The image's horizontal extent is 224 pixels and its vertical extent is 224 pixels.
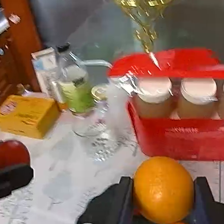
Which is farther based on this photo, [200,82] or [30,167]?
[200,82]

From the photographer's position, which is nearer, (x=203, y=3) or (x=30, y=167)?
(x=30, y=167)

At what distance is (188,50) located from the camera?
328 millimetres

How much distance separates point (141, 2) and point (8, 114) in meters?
0.45

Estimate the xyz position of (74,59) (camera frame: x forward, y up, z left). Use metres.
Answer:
(0.544, 0.120, 0.089)

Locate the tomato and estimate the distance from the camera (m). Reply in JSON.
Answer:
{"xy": [10, 155], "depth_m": 0.166}

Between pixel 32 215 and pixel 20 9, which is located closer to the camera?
pixel 32 215

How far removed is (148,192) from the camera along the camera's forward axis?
10.5 centimetres

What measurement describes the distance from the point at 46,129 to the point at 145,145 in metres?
0.28

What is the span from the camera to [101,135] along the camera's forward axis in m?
0.51

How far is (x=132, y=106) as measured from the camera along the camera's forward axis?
1.303ft

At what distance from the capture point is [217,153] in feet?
1.39

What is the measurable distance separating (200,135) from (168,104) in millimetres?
83

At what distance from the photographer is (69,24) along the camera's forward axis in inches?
23.42

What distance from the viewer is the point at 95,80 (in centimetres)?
60.6

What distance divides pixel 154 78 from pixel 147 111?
5.2 centimetres

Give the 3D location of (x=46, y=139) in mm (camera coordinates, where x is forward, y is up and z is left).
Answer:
(598, -67, 169)

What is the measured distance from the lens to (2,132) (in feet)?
2.16
